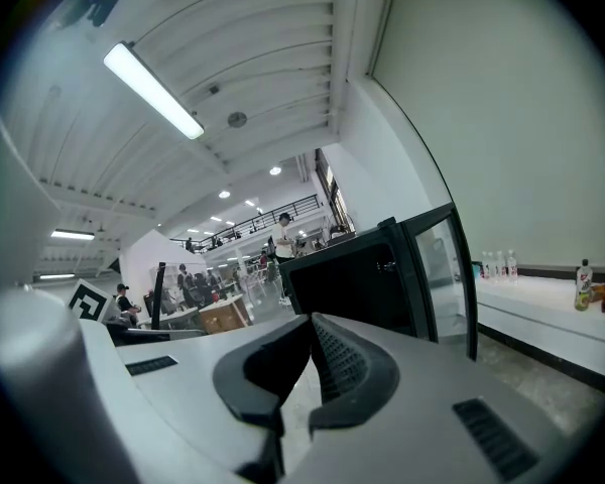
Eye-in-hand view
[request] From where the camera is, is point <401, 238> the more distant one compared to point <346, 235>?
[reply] no
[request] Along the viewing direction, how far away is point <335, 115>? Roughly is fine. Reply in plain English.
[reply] Measured from the camera, point <335, 115> is 2.0 m away.
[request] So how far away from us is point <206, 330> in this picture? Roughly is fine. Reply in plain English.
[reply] The range from the camera to point <206, 330> is 2.1 m.
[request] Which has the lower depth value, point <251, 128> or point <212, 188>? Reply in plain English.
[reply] Out of point <251, 128> and point <212, 188>, closest to the camera is point <251, 128>.
